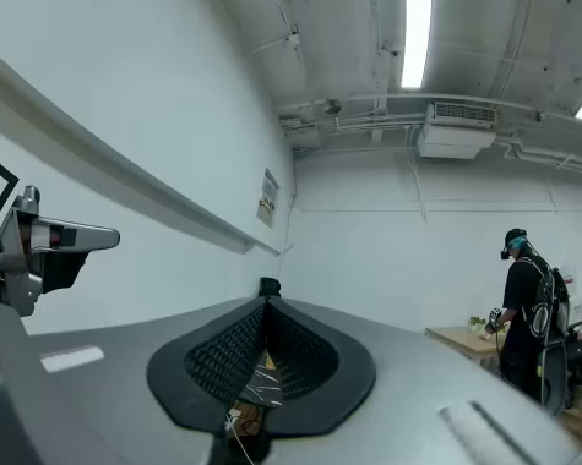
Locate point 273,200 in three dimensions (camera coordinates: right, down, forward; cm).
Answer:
(-19.8, -38.0, 212.6)

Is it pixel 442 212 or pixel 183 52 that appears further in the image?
pixel 442 212

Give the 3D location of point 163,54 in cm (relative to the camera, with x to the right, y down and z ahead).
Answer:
(-62.8, -88.8, 53.7)

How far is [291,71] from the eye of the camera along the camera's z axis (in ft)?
4.909

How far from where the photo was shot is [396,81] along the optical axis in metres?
1.628

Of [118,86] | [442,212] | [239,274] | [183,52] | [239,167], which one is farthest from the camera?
[442,212]

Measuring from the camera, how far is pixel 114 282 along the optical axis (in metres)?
0.643

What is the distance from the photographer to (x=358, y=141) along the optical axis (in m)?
2.501

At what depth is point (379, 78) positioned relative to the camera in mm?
1474

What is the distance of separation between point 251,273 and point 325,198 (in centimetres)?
143.3

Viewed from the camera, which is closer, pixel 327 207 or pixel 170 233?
pixel 170 233

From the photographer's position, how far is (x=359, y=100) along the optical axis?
1853mm

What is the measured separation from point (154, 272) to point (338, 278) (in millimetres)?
1885

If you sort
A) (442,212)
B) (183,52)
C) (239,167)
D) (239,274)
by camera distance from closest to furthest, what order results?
(183,52) < (239,167) < (239,274) < (442,212)

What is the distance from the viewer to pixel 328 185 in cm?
255.7

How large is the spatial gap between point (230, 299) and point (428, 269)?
2146 mm

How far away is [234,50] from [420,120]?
222.9 centimetres

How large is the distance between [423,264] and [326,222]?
4.217ft

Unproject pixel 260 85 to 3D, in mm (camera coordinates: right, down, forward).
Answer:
(-289, -1525, 1533)

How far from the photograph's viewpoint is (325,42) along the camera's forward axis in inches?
49.50

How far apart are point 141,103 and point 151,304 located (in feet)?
3.388

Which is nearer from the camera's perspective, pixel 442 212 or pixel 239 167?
pixel 239 167

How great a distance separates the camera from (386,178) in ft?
7.723
